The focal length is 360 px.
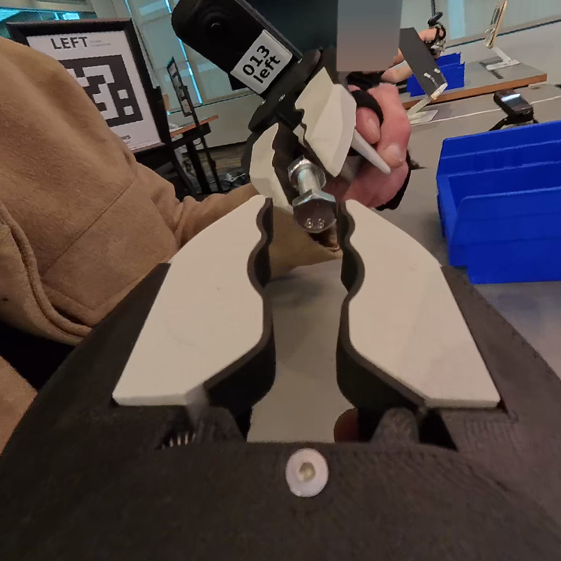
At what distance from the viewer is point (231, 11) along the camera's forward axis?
0.203m

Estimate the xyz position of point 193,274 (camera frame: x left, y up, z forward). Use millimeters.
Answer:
(22, 3, 94)

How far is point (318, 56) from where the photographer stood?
0.688ft

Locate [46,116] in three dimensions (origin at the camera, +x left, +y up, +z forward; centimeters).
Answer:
(18.9, 13.6, 28.5)

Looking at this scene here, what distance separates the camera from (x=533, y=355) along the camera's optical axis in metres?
0.071

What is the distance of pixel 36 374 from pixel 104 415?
0.278m

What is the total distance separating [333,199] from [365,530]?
10.6cm

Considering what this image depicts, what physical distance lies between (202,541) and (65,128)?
0.340 m

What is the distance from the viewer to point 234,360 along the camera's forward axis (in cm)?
7.4

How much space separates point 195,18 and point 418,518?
257 mm

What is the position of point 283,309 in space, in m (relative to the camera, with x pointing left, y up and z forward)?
(-0.006, -0.027, 0.407)

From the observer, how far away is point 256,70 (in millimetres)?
239

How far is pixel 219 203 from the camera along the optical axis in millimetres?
387

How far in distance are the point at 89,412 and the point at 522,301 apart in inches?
13.90

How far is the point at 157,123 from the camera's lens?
2.938 ft

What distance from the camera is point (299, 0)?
10.263 feet

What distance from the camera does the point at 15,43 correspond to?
0.956 ft

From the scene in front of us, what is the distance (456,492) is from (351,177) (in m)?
0.209
